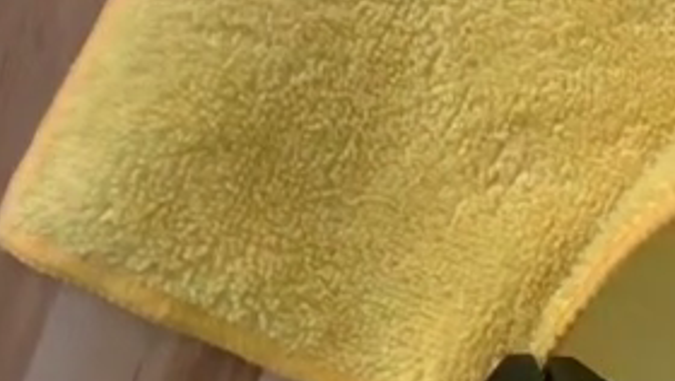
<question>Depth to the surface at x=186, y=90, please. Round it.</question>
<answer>16 cm</answer>
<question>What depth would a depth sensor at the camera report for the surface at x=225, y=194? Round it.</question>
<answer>16 cm</answer>
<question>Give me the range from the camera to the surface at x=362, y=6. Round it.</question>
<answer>16 cm</answer>
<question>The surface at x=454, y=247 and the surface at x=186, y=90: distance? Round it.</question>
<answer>6 cm</answer>
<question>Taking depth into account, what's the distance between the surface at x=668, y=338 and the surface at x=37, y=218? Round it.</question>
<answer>13 cm</answer>
